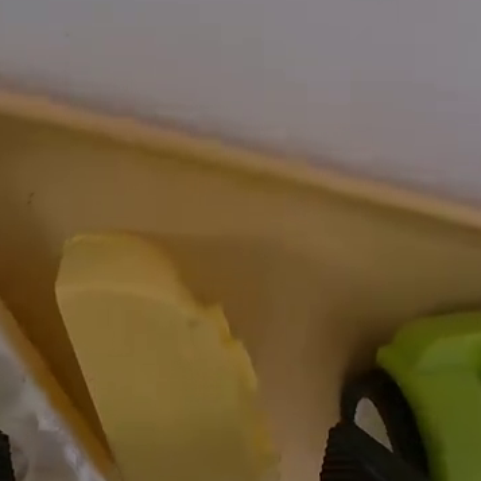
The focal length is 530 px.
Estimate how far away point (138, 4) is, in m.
0.092
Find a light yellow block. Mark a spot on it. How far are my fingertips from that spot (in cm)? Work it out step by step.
Where the fingertips would meet: at (170, 456), depth ≈ 9.5 cm
Light yellow block: at (173, 387), depth ≈ 8.6 cm
Ahead = object depth - fingertip depth = 8.6 - 9.5 = -0.9 cm
Right of the fingertips ≈ 0.0 cm
Down from the fingertips ≈ -1.4 cm
Straight-line distance = √(ahead² + right² + down²) = √((-0.9)² + 0.0² + (-1.4)²) = 1.7 cm
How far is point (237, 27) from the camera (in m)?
0.095
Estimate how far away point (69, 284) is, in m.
0.080
